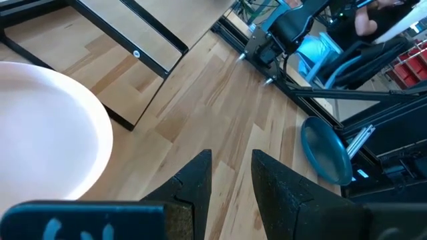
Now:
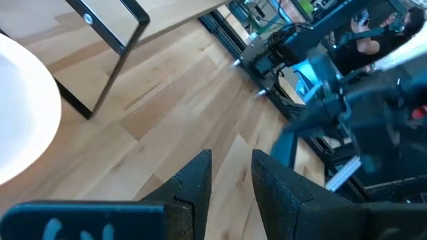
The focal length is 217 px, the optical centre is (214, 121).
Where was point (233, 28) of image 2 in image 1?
[233, 23]
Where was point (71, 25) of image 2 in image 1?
[100, 50]
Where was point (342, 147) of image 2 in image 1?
[350, 121]
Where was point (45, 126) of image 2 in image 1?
[103, 142]
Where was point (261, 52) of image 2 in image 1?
[263, 43]
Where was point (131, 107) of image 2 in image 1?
[161, 114]
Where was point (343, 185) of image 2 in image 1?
[355, 156]
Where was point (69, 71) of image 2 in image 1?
[106, 92]
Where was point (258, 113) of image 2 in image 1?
[268, 100]
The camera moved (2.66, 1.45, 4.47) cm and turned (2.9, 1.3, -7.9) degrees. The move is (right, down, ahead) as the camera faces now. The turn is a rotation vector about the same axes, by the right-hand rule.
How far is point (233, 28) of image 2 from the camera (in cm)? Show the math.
Same point in image 1: (233, 23)
Lens distortion: small
With the camera's turn undone = (233, 23) rotated by (-2.9, -1.3, 7.9) degrees = (240, 39)
Disparity in y = 39 - 28 = 11 px
Pixels from centre = 39 - 121 = -82 px
Depth = (focal length · move down - pixels from centre · move ahead) / disparity = (217 · 1.45 - (-82) · 4.47) / 11 = (314.65 - (-366.54)) / 11 = 681.19 / 11 = 61.9 cm
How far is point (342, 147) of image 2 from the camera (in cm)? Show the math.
Same point in image 1: (350, 121)
Lens distortion: small
With the camera's turn undone = (350, 121) rotated by (-2.9, -1.3, 7.9) degrees = (342, 150)
Disparity in y = 150 - 147 = 3 px, too small to triangulate
Depth by eye ≈ 66.4 cm
